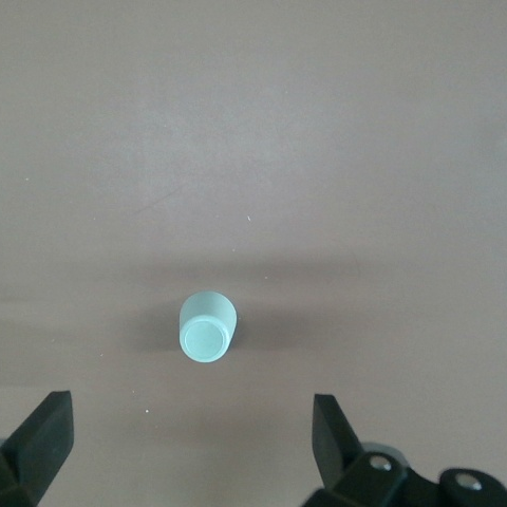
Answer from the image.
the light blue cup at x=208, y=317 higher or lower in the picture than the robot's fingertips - higher
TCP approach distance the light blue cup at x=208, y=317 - 0.286 meters
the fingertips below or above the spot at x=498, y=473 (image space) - above
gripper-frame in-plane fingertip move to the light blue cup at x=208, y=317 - left 0.004 meters, then down 0.042 meters
